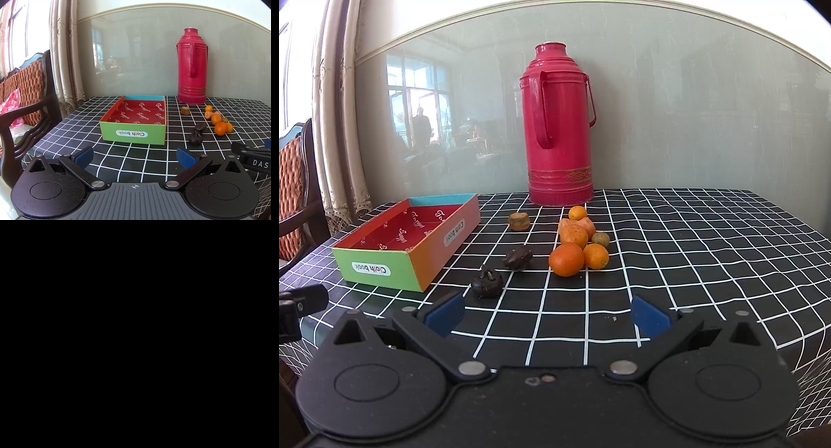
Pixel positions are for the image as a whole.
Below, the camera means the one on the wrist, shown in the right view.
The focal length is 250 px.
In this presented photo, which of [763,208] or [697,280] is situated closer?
[697,280]

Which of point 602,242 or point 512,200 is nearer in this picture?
point 602,242

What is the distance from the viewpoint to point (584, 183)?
0.527 meters

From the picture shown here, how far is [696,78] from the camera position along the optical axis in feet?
1.618

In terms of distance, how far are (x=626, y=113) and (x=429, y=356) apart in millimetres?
640

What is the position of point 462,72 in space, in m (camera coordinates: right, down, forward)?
(-0.230, -0.429, 0.558)

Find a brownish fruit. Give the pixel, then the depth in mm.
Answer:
[518,220], 421 mm

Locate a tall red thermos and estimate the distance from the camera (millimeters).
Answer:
[559,127], 459 millimeters

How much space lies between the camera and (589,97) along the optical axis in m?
0.516

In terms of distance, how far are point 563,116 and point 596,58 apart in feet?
0.764

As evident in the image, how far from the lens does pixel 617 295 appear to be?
0.254m

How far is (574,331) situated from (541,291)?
0.070m

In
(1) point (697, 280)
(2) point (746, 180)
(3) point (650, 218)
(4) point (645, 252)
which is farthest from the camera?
(2) point (746, 180)

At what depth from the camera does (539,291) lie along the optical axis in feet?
0.892

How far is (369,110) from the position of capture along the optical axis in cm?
61.3

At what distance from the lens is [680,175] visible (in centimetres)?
60.1

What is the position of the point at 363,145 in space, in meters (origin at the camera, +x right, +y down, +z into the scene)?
(-0.621, -0.296, 0.660)

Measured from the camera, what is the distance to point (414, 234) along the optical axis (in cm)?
43.0

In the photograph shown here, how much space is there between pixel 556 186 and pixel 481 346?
0.372 metres
